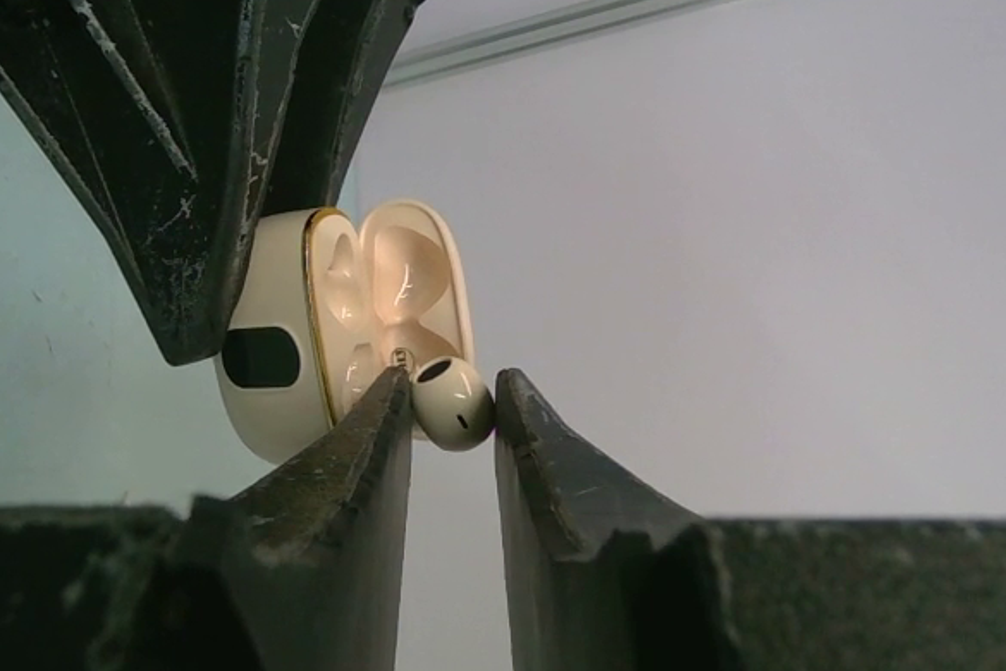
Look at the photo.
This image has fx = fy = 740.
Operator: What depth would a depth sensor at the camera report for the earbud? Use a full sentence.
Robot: Relative to the camera, the earbud sits at a depth of 13.8 cm.
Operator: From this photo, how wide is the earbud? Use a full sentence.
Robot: Side to side, the width of the earbud is about 1.5 cm.
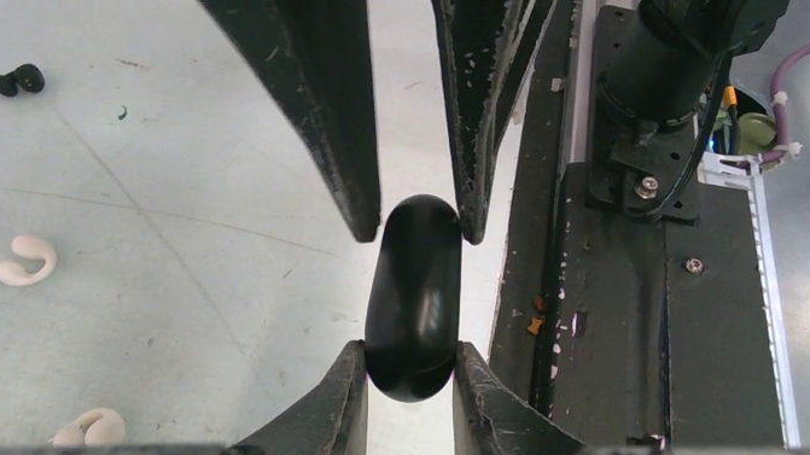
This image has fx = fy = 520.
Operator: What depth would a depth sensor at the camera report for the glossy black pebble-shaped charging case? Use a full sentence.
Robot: Relative to the camera, the glossy black pebble-shaped charging case sits at a depth of 12.7 cm.
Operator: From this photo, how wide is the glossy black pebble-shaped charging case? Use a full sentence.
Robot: Side to side, the width of the glossy black pebble-shaped charging case is about 2.3 cm.
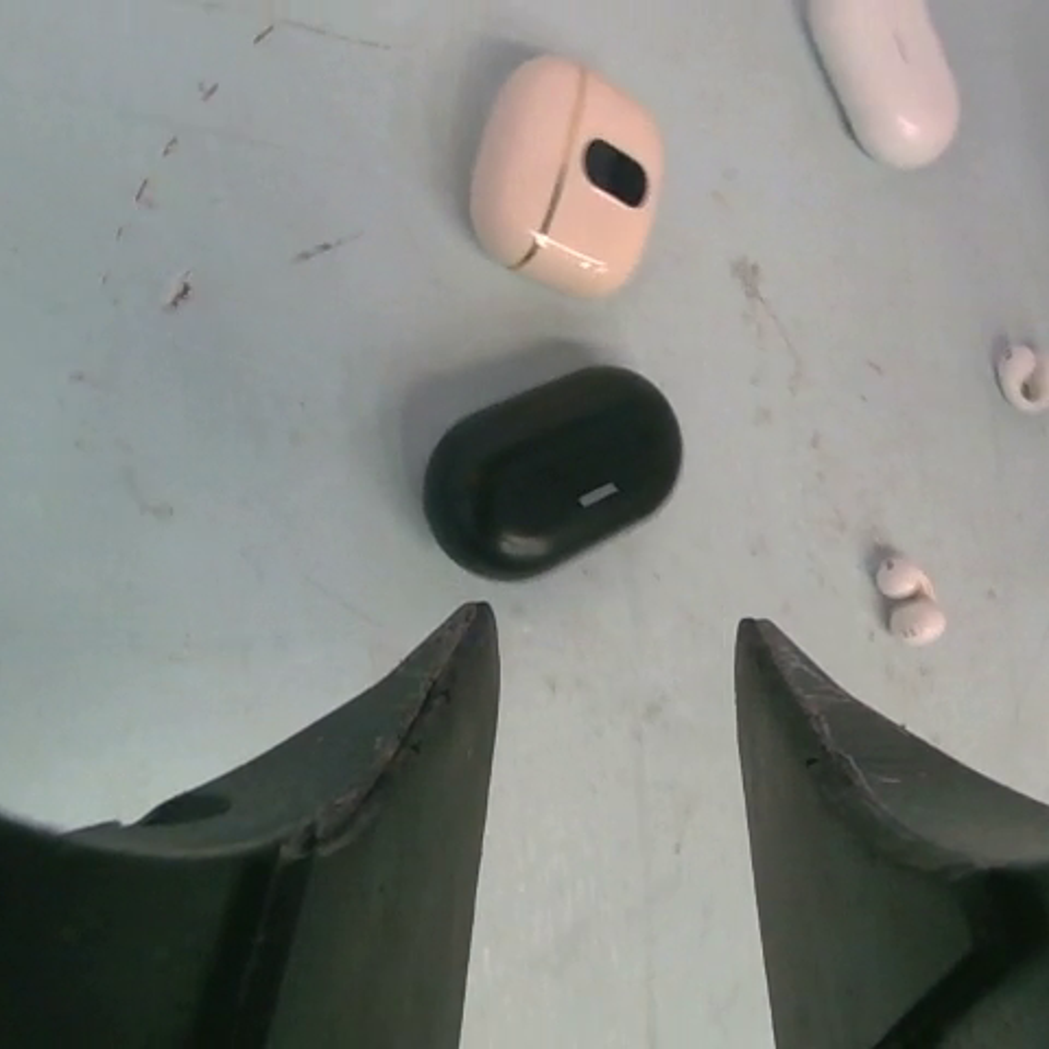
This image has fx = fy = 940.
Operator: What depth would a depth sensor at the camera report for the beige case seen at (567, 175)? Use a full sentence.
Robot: Relative to the camera, the beige case seen at (567, 175) sits at a depth of 21.3 cm.
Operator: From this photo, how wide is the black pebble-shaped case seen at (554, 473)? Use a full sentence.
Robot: Side to side, the width of the black pebble-shaped case seen at (554, 473) is about 3.7 cm.
